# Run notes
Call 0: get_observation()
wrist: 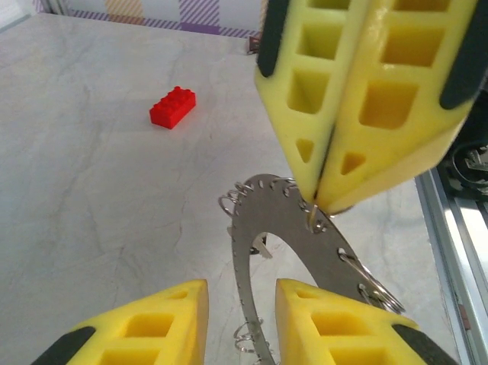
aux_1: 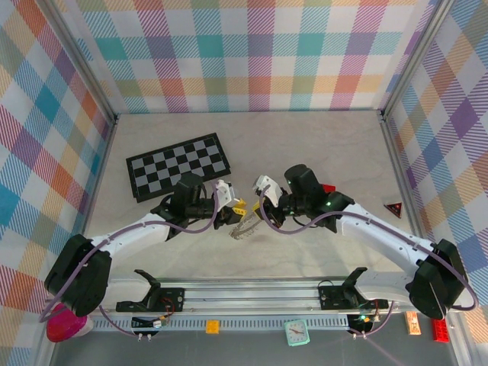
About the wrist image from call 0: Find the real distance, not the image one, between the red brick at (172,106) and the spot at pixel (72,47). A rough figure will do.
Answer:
12 in
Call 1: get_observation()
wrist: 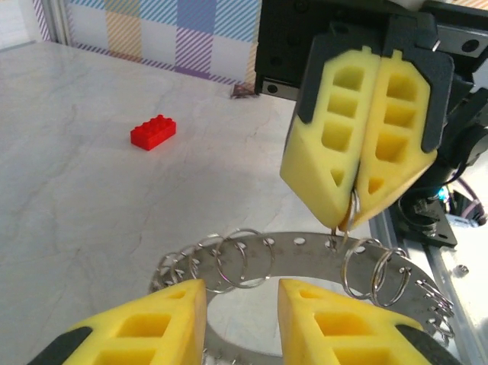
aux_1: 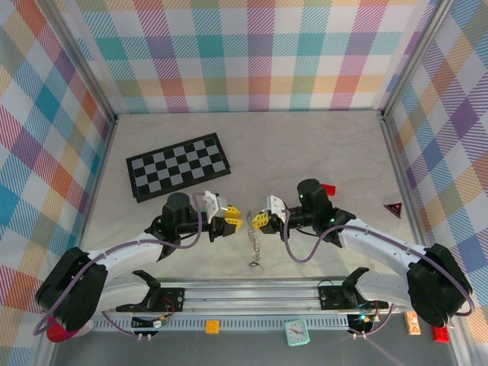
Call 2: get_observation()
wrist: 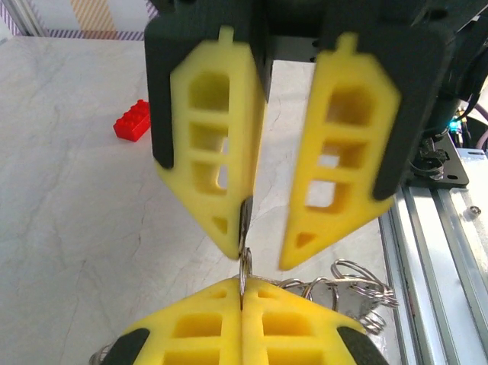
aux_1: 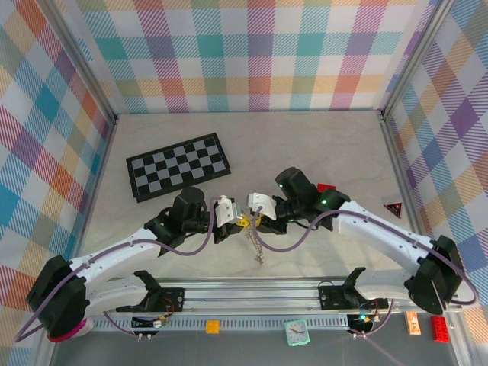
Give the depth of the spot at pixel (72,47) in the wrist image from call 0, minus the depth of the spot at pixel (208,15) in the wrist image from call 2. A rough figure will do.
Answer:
18 in
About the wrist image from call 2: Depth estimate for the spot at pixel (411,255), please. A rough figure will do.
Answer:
11 in
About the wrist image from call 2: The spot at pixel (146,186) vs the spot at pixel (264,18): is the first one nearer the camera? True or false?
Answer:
false
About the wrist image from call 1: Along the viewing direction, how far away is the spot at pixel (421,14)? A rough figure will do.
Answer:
5 in
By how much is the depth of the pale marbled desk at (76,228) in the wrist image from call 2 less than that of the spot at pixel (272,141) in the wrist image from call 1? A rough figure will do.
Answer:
7 in
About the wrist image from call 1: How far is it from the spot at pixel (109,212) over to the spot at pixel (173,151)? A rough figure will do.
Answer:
5 in
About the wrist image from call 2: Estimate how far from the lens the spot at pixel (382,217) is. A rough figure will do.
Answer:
12 in
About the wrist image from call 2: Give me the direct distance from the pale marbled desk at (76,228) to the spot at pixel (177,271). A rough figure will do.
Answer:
5 in
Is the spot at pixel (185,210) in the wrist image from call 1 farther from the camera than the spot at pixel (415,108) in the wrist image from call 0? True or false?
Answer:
true
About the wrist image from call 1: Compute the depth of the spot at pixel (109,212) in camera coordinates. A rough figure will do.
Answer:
12 in
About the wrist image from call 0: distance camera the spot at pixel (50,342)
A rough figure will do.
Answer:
8 in
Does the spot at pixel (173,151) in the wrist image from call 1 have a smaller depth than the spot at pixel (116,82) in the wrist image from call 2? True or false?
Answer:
true
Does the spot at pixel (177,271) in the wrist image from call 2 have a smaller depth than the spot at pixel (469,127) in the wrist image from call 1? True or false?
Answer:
true
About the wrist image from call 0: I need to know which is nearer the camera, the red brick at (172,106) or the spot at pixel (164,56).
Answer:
the red brick at (172,106)
